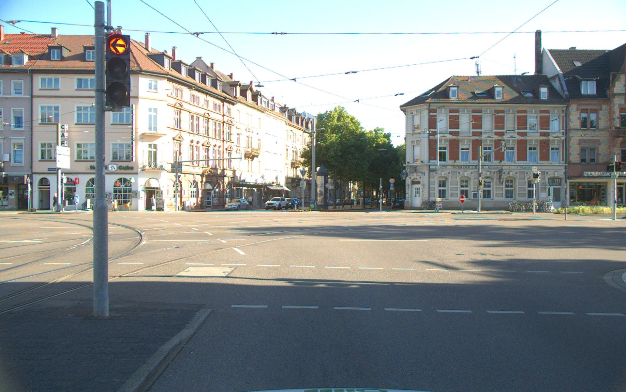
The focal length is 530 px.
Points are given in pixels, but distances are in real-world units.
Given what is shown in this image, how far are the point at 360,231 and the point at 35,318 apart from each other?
14.9 meters

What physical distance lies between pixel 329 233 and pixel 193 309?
12.8 meters

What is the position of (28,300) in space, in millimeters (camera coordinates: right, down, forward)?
(-3816, 1352, 6948)

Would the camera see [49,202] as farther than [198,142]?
No

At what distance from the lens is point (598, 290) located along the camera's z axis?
28.5ft

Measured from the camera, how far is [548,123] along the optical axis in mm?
58200

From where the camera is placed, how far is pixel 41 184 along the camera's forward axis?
57.7 metres

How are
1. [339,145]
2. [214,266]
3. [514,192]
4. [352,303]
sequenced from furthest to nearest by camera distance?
1. [339,145]
2. [514,192]
3. [214,266]
4. [352,303]

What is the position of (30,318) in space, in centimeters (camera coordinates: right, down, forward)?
(-329, 137, 602)

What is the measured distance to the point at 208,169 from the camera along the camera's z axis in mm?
68174

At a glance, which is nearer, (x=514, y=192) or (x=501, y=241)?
(x=501, y=241)

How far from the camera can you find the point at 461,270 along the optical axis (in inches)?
420

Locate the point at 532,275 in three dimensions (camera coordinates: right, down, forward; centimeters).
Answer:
(416, 153, 1020)

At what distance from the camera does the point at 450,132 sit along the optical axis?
57944 mm

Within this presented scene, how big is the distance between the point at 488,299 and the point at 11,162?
60.8 m

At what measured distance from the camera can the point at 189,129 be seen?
64.3m

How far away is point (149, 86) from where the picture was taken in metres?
57.7

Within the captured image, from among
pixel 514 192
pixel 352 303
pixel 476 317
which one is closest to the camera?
pixel 476 317

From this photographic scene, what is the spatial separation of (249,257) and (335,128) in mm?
57427

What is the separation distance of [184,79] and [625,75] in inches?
1951

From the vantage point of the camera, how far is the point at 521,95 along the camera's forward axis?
59027 millimetres

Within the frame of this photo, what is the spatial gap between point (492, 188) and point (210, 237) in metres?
47.0

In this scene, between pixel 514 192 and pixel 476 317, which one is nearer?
pixel 476 317
